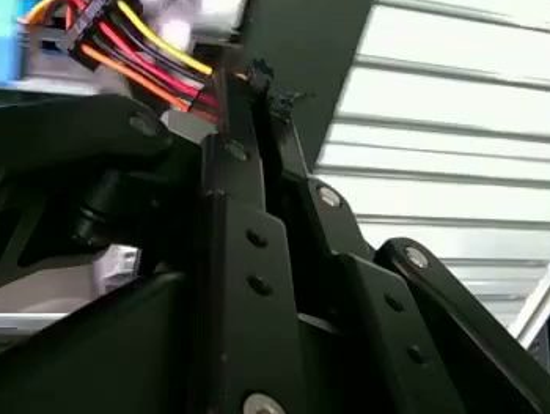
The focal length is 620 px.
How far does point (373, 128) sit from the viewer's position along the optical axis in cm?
43.2

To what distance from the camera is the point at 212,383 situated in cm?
6.6

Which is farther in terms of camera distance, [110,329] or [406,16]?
[406,16]

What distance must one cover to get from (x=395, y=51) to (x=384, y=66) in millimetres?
12

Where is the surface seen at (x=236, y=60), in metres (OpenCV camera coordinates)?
(-0.011, -0.041, 0.174)

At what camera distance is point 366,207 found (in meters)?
0.474

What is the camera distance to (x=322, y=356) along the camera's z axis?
0.091 metres

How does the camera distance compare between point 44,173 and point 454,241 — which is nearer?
point 44,173

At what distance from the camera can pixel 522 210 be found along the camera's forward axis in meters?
0.531

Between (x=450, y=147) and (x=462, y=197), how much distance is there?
54 mm

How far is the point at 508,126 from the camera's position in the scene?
1.543 ft

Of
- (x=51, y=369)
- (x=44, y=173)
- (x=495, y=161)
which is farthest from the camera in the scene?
(x=495, y=161)

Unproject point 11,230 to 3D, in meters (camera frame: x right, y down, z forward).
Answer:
(-0.041, 0.004, 0.093)

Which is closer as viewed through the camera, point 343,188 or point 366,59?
point 366,59

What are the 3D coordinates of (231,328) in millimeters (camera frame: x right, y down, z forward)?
(-5, 14, 74)

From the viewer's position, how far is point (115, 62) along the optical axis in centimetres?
15.8

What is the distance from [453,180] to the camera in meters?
0.486

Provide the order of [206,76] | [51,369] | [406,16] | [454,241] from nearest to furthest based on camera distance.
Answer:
[51,369] → [206,76] → [406,16] → [454,241]

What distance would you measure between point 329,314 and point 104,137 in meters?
0.047

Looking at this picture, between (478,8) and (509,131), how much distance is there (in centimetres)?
11.0

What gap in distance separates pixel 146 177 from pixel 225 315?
0.039m

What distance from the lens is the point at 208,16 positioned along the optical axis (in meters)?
0.165

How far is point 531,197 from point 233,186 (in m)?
0.468
